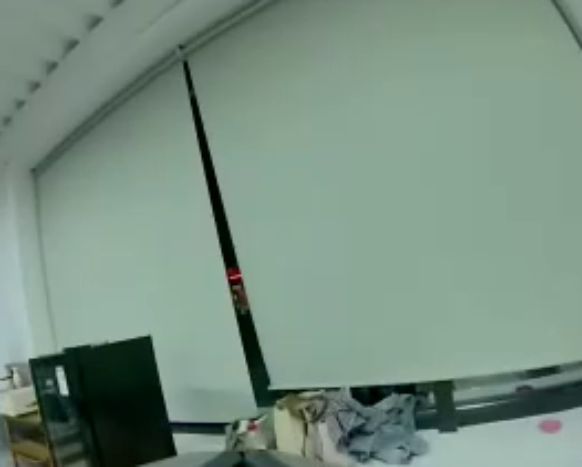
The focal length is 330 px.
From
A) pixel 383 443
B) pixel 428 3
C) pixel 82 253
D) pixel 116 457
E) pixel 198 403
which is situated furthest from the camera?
pixel 82 253

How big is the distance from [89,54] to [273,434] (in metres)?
2.342

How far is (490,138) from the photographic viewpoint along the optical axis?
1168 millimetres

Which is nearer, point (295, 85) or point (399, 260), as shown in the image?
point (399, 260)

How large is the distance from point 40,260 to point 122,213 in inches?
42.23

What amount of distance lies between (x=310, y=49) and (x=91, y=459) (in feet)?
6.198

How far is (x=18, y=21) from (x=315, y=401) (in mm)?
2480

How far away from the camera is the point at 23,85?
1.820 metres

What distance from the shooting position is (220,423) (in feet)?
5.244

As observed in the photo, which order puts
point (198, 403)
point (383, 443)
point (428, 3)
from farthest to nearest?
point (198, 403) → point (428, 3) → point (383, 443)

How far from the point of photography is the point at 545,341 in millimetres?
1035

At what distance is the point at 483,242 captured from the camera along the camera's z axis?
116.0 cm

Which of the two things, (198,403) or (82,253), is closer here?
(198,403)

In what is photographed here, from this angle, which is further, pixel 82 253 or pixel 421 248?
pixel 82 253

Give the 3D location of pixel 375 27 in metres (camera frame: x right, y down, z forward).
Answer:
(0.375, -0.895, 1.358)

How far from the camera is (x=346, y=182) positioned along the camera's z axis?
1383mm

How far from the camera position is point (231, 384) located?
151.3 cm

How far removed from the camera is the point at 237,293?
156.6 cm

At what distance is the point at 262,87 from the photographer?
1564mm

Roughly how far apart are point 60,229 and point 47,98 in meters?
0.947

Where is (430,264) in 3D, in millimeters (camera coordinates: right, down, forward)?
(531, 108, 1232)

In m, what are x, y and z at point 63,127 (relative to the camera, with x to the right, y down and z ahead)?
(-1.585, -0.810, 2.023)

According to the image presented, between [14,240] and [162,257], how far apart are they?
150.6 centimetres
